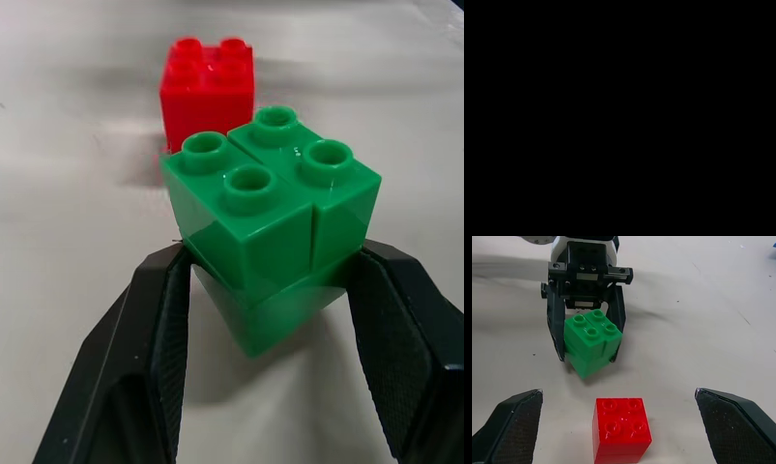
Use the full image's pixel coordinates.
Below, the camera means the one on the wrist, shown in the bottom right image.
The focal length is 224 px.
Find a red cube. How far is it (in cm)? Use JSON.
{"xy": [621, 430], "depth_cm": 13.4}
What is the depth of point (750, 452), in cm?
6.7
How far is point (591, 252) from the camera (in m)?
0.200
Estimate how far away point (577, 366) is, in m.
0.188
